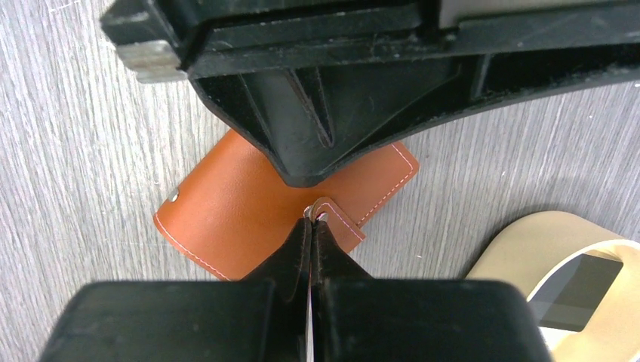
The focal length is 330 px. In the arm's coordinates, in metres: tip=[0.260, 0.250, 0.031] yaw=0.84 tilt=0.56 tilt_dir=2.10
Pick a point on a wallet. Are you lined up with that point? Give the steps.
Wallet: pixel (225, 218)
Where the gripper would land: (302, 207)
Gap right in the picture ≈ -0.037 m
Gap up in the picture ≈ 0.005 m (measured in the arm's xy plane; from this camera angle, the point appears below the landing spot)
Picture right, in the arm's axes = (cos(yaw), sin(yaw)) = (cos(0.84), sin(0.84)) = (0.667, 0.745)
Picture up, in the arm's axes = (-sin(yaw), cos(yaw)) = (-0.745, 0.667)
Move = gap right × picture right + gap up × picture up = -0.037 × (0.667, 0.745) + 0.005 × (-0.745, 0.667) = (-0.028, -0.024) m
Goal = tip + move = (0.260, 0.250) + (-0.028, -0.024) = (0.232, 0.226) m
Distance to move = √((-0.028)² + (-0.024)²) = 0.037 m
Lined up (within 0.02 m)? 0.037 ≥ 0.02, so no
